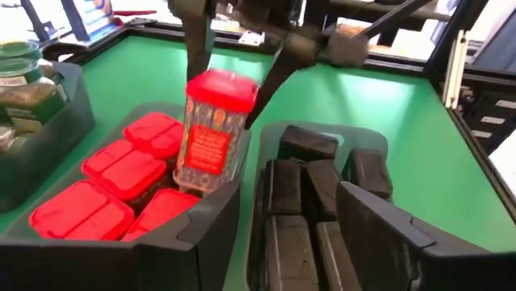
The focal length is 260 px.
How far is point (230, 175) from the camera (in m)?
0.216
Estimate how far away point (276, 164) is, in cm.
23.5
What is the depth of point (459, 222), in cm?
30.7
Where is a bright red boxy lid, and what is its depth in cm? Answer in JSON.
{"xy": [221, 90], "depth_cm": 18.9}
